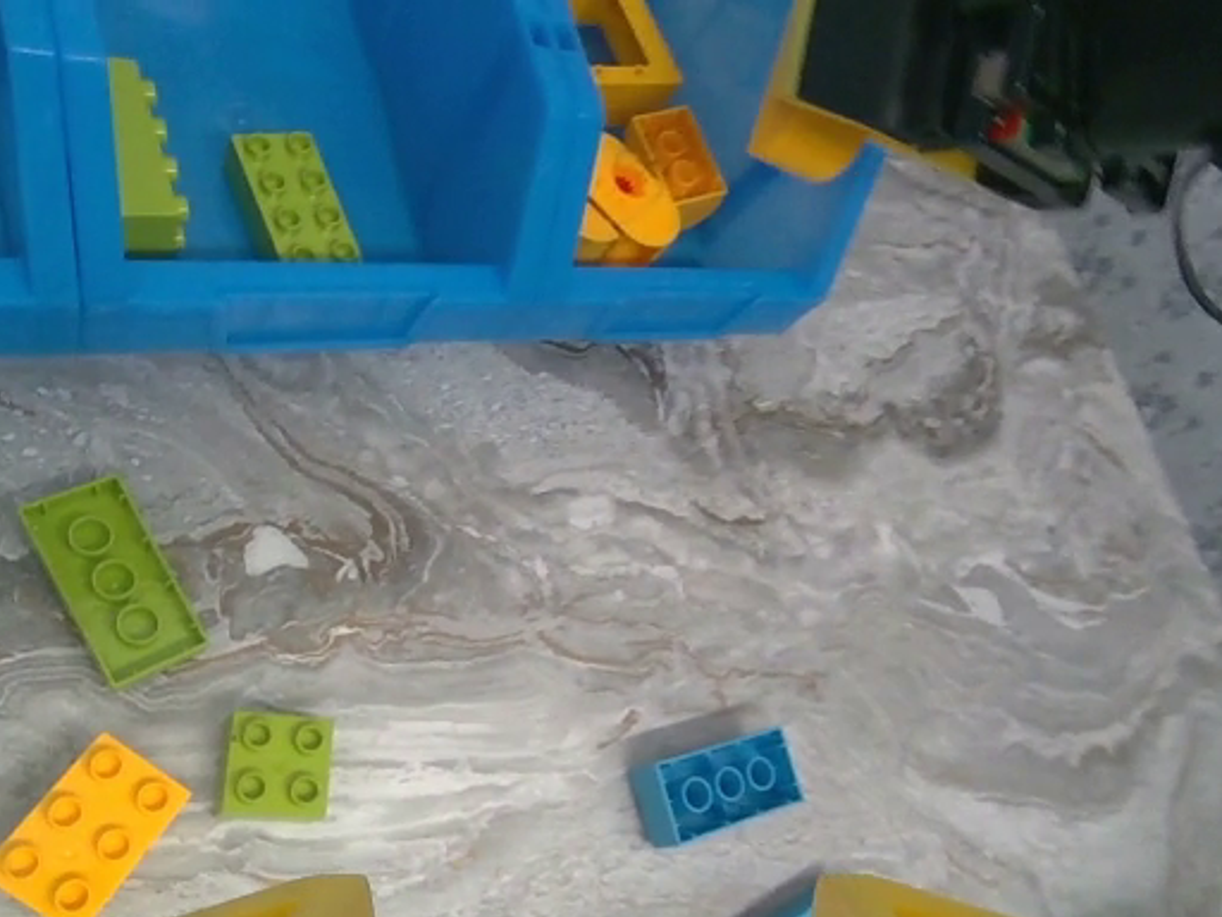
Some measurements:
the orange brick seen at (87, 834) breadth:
3.2 centimeters
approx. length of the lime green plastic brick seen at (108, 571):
6.4 centimeters
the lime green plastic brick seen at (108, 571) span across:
3.1 centimeters
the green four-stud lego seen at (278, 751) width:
3.0 centimeters
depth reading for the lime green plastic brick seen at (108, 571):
29.4 centimeters
